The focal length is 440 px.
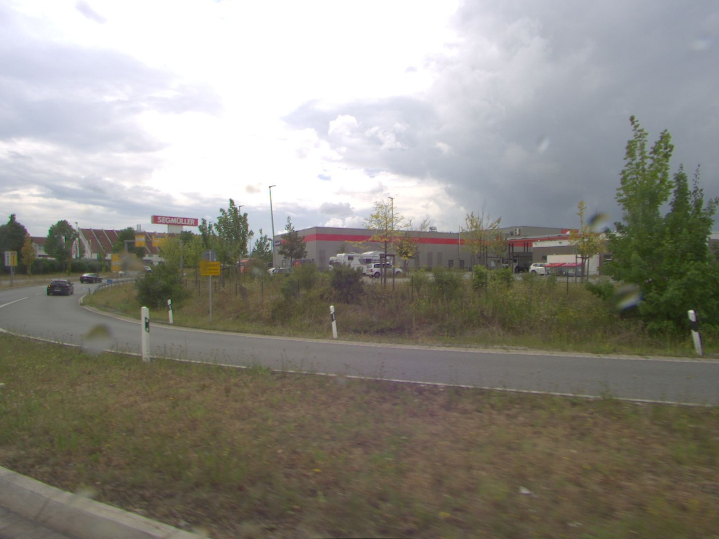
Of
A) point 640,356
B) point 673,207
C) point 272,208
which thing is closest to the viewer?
point 640,356

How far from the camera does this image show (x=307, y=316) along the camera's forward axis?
756 inches

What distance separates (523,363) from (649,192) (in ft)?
30.5

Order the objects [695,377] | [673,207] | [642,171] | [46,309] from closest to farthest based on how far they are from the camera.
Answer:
1. [695,377]
2. [673,207]
3. [642,171]
4. [46,309]

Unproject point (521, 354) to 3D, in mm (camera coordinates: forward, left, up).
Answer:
(10511, -3858, -1962)

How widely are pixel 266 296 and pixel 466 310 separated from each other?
9766mm

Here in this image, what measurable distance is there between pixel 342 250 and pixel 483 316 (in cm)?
4576

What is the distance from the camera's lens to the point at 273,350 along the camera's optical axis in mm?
10738

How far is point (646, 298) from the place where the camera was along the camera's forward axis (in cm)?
1445

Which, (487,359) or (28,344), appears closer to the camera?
(487,359)

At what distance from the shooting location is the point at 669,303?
12.8 m

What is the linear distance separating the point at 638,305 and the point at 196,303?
77.4 ft

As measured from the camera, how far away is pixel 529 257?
75290 millimetres

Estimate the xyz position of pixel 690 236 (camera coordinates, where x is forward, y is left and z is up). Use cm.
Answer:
(1328, -996, 97)

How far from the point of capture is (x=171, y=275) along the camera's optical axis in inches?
1220

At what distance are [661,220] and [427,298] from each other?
852 centimetres

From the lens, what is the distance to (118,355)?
28.4 ft

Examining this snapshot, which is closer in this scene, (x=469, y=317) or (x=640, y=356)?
(x=640, y=356)

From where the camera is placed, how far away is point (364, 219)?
20.5 m

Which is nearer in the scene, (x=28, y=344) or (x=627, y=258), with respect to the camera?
(x=28, y=344)

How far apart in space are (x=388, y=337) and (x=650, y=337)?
8.22 m

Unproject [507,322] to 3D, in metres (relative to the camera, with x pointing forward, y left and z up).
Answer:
(14.94, -5.02, -1.73)

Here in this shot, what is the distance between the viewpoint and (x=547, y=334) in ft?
47.1
